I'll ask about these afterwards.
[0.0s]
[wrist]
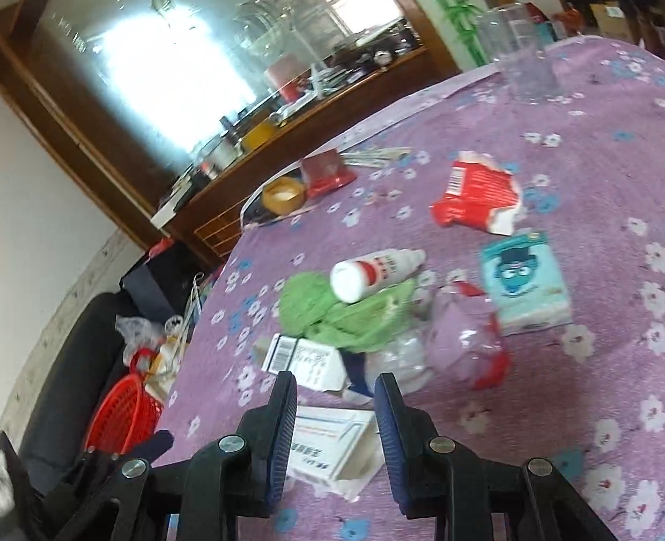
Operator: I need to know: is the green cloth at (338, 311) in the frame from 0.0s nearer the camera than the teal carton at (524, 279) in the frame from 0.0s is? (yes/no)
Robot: no
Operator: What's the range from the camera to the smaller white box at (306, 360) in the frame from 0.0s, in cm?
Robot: about 23.8 cm
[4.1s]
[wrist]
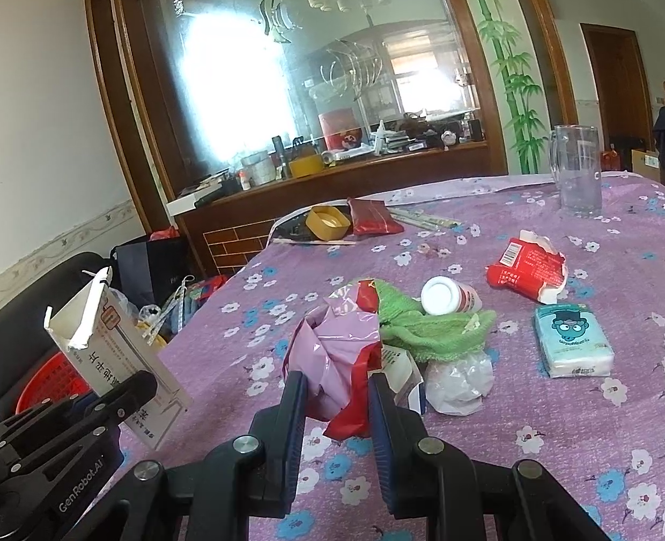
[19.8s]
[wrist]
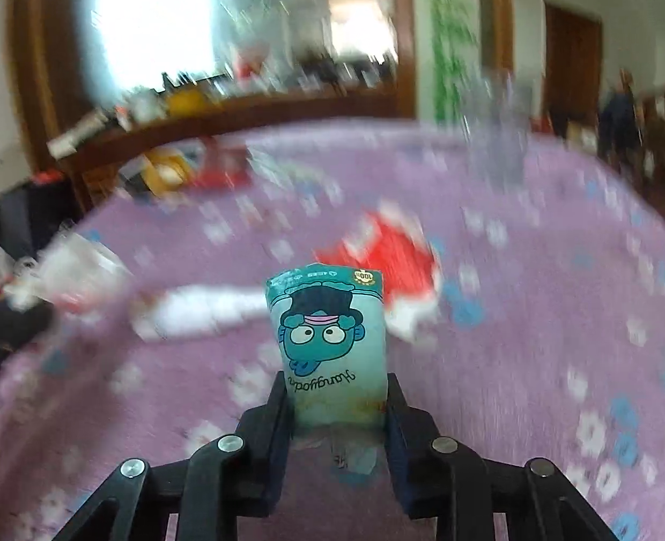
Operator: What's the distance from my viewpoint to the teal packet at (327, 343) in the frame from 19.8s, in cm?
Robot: about 10.2 cm
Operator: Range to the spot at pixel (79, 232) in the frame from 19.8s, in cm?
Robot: about 38.1 cm
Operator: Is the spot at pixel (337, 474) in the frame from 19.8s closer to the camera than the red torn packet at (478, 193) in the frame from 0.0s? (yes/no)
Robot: yes
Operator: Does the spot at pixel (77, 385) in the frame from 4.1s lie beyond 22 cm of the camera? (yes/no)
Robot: yes
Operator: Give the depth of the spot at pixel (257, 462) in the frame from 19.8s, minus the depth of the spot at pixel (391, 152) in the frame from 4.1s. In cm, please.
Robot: -85.1 cm
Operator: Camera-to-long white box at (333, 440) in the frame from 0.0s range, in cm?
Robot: about 17.9 cm
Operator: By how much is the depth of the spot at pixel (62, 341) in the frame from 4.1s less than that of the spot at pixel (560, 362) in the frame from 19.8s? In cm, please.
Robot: 4.0 cm
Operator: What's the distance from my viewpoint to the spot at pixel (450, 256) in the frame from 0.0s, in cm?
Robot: about 27.8 cm
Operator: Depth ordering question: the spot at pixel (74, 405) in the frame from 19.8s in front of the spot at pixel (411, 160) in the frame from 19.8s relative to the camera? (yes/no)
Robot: yes
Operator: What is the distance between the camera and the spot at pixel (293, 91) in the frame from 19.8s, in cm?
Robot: about 70.8 cm
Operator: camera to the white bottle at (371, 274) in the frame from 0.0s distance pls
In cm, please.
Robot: about 22.6 cm
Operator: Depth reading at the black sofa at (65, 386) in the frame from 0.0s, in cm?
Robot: about 93.1 cm
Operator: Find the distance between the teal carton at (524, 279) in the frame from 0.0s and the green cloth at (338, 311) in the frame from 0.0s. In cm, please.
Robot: about 13.0 cm
